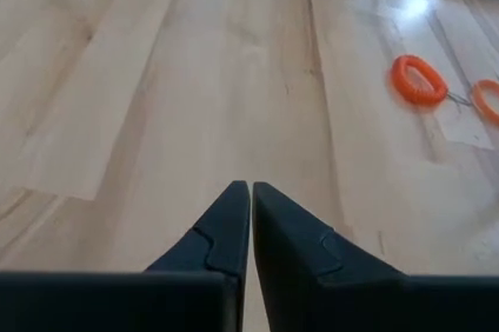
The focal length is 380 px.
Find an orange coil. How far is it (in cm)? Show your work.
Position in the image: (423, 97)
Edges: (396, 60), (438, 102)
Size in pixels = √((438 - 396)² + (102 - 60)²) = 59 px
True size ≈ 5.2 cm
Depth = focal length × true size / size in pixels = 380 × 5.2 / 59 = 33.5 cm
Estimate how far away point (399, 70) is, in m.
0.326
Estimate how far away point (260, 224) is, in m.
0.086
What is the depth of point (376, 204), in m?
0.232
